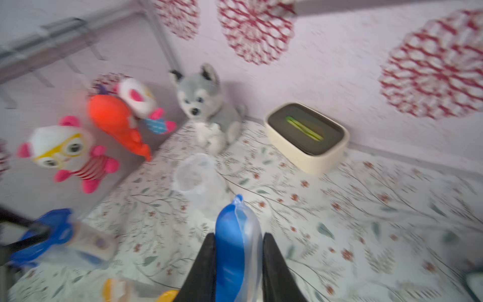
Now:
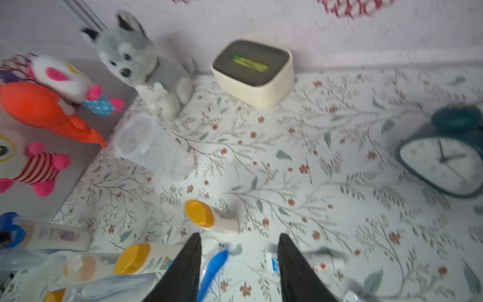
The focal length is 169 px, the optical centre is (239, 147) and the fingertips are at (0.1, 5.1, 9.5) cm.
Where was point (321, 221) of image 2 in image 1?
out of view
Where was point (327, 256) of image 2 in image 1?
out of view
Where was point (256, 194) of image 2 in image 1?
[291, 265]
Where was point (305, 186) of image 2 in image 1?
[347, 276]
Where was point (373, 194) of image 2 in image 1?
out of view
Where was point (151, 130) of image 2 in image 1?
[209, 173]
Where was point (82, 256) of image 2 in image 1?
[125, 284]
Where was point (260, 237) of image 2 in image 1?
out of view
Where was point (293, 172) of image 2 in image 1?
[335, 254]
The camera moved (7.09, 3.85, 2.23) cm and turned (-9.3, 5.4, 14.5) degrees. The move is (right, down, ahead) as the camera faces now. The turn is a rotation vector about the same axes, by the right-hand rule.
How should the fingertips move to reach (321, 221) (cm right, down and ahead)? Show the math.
In image 1: out of view, so can't triangulate
Depth ≈ 26.2 cm
Right of the camera ≈ 12.7 cm
Down from the camera ≈ 10.7 cm
Offset = (right, down, depth) − fingertips = (12.7, 10.7, 26.2) − (0.1, 5.1, 9.5) = (12.6, 5.6, 16.7) cm
Is that point where the fingertips would close? no
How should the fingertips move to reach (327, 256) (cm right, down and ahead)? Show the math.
In image 1: out of view, so can't triangulate
Depth ≈ 23.9 cm
Right of the camera ≈ 12.5 cm
Down from the camera ≈ 14.4 cm
Offset = (right, down, depth) − fingertips = (12.5, 14.4, 23.9) − (0.1, 5.1, 9.5) = (12.4, 9.3, 14.4) cm
Is that point where the fingertips would close? no
